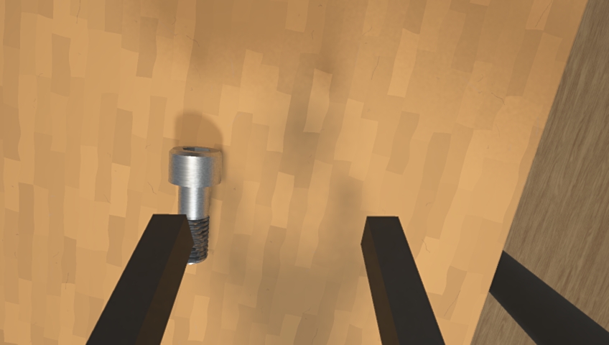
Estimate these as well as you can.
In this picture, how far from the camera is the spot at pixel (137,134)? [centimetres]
20.6 centimetres.
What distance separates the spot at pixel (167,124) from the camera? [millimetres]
203 millimetres.
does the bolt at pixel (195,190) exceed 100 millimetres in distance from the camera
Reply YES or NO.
YES.
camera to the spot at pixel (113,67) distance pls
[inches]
7.8 inches.
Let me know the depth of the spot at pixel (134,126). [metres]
0.205 metres.
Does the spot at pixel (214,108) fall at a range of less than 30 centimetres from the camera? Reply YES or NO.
YES.
